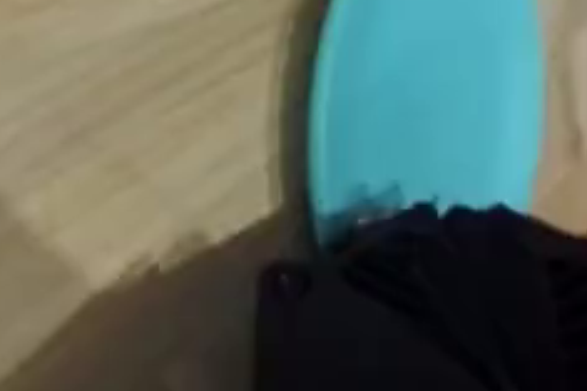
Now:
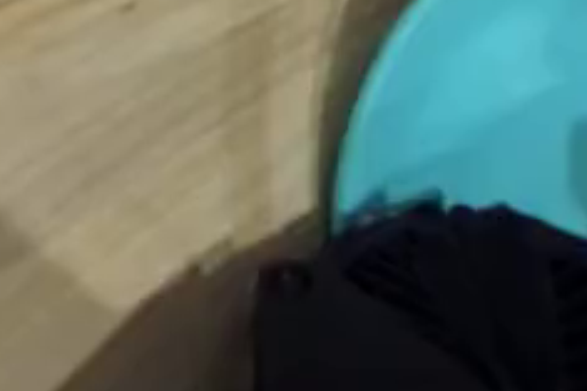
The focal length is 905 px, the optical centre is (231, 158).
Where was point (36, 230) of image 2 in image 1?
[18, 182]
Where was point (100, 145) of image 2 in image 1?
[83, 106]
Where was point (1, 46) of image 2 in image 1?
out of view
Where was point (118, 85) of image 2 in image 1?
[101, 50]
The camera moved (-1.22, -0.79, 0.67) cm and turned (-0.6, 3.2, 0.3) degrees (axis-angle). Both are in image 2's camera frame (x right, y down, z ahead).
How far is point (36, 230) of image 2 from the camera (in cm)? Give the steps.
Same point in image 1: (18, 182)
Lens distortion: small
Corrected for the turn = (18, 182) rotated by (0.6, -3.2, -0.3) degrees = (-36, 174)
Disparity in x = -36 − 36 = -72 px
Pixels from centre = -36 − 231 = -267 px
Depth = (focal length × move right − pixels from centre × move ahead) / disparity = (905 × (-1.22) − (-267) × 0.67) / (-72) = (-1104.1 − (-178.89)) / (-72) = -925.21 / (-72) = 12.9 cm
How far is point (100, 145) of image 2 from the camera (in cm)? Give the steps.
Same point in image 1: (83, 106)
Lens distortion: small
Corrected for the turn = (83, 106) rotated by (0.6, -3.2, -0.3) degrees = (30, 97)
Disparity in x = 30 − 100 = -70 px
Pixels from centre = 30 − 231 = -201 px
Depth = (focal length × move right − pixels from centre × move ahead) / disparity = (905 × (-1.22) − (-201) × 0.67) / (-70) = (-1104.1 − (-134.67)) / (-70) = -969.43 / (-70) = 13.8 cm
